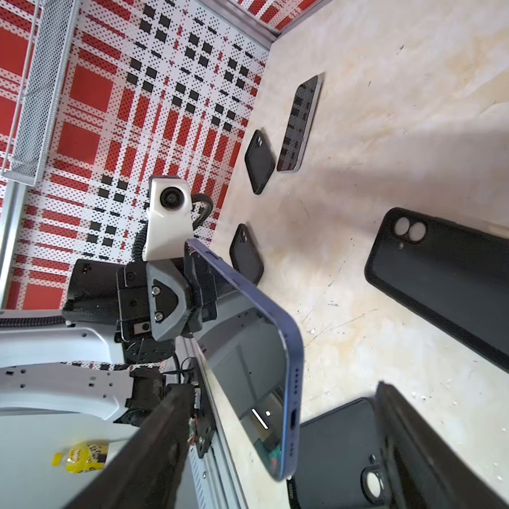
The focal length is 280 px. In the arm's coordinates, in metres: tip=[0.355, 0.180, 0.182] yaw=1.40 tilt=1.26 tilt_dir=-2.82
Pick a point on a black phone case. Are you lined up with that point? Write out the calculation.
Black phone case: at (501, 292)
Where the gripper would land if lowered vertically: (501, 415)
Offset right in the picture ~ 0.026 m
Offset up in the picture ~ 0.067 m
Picture right, in the arm's axes = (cos(yaw), sin(yaw)) = (cos(1.40), sin(1.40)) = (0.170, 0.985)
Picture up, in the arm's axes = (-sin(yaw), cos(yaw)) = (-0.985, 0.170)
Move = offset right * picture right + offset up * picture up = 0.026 * (0.170, 0.985) + 0.067 * (-0.985, 0.170) = (-0.062, 0.037) m
Target = tip + move = (0.355, 0.180) + (-0.062, 0.037) = (0.293, 0.217) m
Distance to move = sqrt((-0.062)**2 + 0.037**2) = 0.072 m
Lined up (within 0.02 m)? 0.072 >= 0.02, so no
